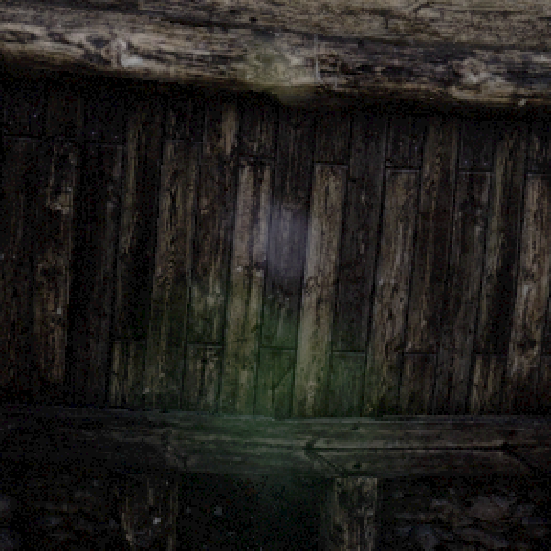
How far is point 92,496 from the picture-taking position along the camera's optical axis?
14.6 feet

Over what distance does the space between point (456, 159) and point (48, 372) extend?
2935mm

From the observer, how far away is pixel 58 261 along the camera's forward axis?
12.5 feet

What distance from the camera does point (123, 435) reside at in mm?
4277

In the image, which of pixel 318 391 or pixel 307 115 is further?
pixel 318 391

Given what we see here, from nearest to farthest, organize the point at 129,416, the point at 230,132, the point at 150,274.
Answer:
the point at 230,132 < the point at 150,274 < the point at 129,416

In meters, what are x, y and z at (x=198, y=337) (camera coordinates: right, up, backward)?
(-0.50, -0.36, -4.15)

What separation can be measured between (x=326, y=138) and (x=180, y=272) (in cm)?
126

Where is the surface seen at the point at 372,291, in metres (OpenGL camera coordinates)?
(0.63, -0.07, -4.16)

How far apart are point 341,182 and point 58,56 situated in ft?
6.17

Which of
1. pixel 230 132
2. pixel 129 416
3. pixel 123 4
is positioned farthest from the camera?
pixel 129 416

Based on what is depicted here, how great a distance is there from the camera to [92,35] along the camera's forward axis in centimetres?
331

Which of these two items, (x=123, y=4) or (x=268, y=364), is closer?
(x=123, y=4)

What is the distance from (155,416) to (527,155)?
2.95m

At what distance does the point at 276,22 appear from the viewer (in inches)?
137

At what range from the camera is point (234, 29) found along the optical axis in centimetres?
347

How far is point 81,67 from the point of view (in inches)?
133

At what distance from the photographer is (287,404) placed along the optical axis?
4361 mm

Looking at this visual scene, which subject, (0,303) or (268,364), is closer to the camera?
(0,303)

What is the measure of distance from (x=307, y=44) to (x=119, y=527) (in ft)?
11.1

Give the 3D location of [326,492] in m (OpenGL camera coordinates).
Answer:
(0.35, -1.44, -4.71)

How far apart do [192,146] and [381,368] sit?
1.96m

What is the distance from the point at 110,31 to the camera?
333 cm
